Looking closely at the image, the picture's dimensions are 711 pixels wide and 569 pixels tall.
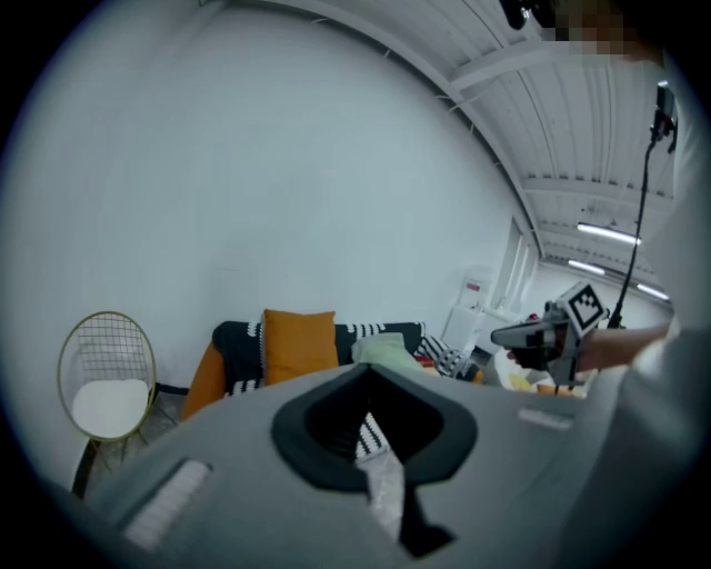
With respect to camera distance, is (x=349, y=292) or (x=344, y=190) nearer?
(x=344, y=190)

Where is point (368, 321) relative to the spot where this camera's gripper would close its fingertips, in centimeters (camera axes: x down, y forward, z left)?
(28.8, 137.3, -6.1)

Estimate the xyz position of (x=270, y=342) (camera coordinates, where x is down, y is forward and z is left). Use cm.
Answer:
(34.7, 88.5, 52.9)

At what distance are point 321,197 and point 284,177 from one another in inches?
10.42

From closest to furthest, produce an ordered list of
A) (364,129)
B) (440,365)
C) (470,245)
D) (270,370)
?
(270,370), (364,129), (440,365), (470,245)

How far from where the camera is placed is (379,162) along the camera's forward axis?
111.9 centimetres

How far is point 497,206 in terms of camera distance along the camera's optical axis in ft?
6.75

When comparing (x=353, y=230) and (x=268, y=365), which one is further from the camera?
(x=353, y=230)

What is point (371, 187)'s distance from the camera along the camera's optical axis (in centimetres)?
115.1

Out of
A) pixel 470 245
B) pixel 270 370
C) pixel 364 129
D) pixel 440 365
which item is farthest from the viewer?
pixel 470 245

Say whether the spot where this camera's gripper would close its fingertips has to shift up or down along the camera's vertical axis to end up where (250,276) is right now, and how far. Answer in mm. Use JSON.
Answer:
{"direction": "up", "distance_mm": 103}

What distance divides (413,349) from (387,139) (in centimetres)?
199.4

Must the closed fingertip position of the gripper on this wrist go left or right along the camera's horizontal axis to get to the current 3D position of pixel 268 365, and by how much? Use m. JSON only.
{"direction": "left", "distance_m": 0.541}

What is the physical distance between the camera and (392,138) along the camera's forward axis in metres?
1.09

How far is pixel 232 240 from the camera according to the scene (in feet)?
2.76

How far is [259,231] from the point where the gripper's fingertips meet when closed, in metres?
1.08

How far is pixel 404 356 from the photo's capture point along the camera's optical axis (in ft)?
4.30

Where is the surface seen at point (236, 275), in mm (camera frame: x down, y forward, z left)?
(-56, 905, 777)

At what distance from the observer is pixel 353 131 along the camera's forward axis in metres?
0.96

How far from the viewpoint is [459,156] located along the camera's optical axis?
144.9cm

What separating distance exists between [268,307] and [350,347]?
2.321 ft

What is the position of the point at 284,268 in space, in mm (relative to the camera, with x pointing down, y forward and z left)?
(-103, 1042, 497)

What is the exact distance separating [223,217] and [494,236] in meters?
3.29

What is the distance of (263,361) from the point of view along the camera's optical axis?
1.00 m

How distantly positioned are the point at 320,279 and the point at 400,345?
931mm

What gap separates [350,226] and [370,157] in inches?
22.00

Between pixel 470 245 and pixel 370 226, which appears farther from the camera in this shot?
pixel 470 245
